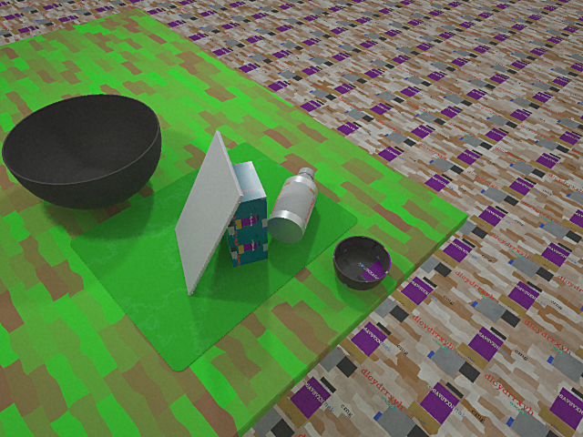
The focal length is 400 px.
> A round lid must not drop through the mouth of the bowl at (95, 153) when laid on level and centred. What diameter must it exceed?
Around 237 millimetres.
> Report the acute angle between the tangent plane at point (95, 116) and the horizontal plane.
Around 75°.
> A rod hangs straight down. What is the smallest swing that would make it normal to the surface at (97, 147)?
Around 47°.
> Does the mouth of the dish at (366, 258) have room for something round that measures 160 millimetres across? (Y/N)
N.
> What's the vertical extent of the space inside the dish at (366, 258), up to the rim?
Around 28 millimetres.
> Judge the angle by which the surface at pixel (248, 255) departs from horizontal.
Around 90°.
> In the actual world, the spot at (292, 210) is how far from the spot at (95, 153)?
Around 425 millimetres.
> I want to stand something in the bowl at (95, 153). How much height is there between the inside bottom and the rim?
Around 110 millimetres.
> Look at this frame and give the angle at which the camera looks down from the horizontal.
Around 48°.
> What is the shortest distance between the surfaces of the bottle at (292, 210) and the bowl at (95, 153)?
Around 212 millimetres.
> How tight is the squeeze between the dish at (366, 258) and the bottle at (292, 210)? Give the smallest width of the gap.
Around 55 millimetres.
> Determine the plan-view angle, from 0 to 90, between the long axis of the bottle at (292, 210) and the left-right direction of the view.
Around 74°.
